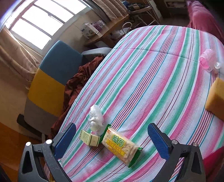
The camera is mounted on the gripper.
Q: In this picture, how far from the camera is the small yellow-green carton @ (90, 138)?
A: 19.4 centimeters
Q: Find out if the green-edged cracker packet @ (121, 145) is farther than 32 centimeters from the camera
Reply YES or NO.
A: NO
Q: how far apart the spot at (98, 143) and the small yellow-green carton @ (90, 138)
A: 2.8 centimeters
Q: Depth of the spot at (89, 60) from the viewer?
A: 75.9 centimeters
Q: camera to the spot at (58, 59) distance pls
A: 69.9 centimeters
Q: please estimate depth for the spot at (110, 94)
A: 27.6 centimeters
